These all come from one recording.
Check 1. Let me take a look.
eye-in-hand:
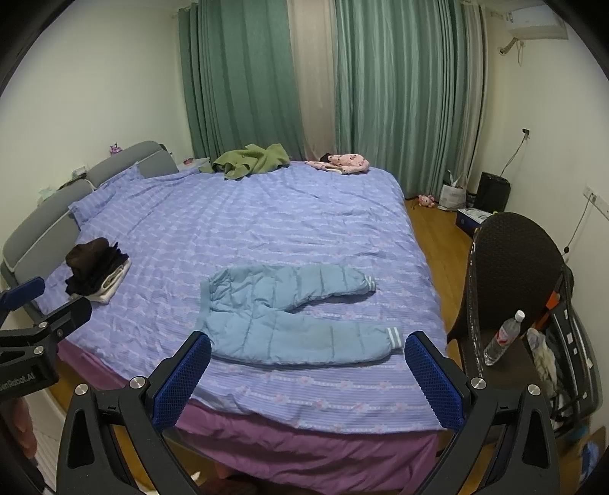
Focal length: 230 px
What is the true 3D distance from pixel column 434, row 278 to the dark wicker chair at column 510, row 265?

They're about 90.1 centimeters apart.

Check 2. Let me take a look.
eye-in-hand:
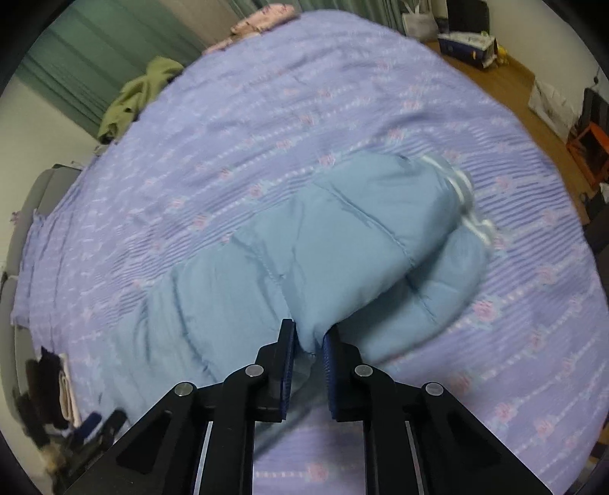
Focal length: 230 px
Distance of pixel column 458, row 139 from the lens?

It's about 19.7 centimeters away.

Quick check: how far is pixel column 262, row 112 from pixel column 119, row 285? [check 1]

Straight line: 212.1 centimeters.

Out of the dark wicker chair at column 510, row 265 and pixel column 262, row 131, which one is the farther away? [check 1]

Pixel column 262, row 131 is further.

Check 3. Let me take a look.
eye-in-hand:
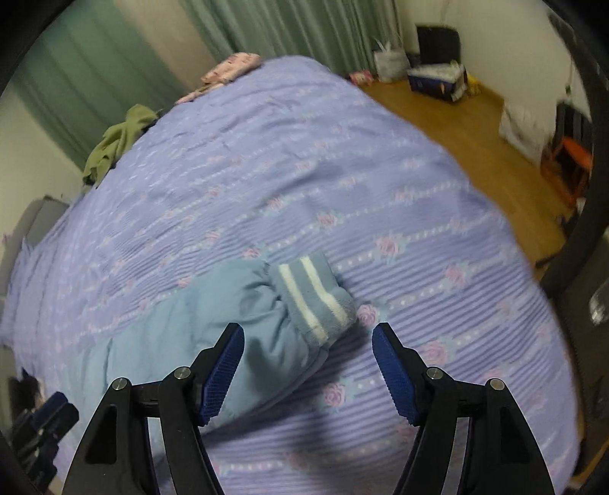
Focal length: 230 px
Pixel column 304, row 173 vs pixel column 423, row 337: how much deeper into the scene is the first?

Around 11.2 centimeters, I think.

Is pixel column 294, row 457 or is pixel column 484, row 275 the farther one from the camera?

That's pixel column 484, row 275.

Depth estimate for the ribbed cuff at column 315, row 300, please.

About 14.2 centimeters from the camera.

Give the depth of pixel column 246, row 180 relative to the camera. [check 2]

Roughly 25.9 centimeters from the viewpoint.

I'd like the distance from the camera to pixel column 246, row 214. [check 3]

Close to 25.9 centimeters.

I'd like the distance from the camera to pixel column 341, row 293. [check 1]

That's 62.4 centimeters.

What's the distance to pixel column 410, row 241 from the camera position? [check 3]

Pixel column 410, row 241 sits about 19.6 centimeters away.

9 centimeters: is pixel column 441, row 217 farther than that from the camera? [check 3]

Yes

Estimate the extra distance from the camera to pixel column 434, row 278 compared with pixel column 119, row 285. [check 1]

Looks like 68.6 centimeters.

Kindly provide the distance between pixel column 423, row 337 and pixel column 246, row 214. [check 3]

21.9 centimeters

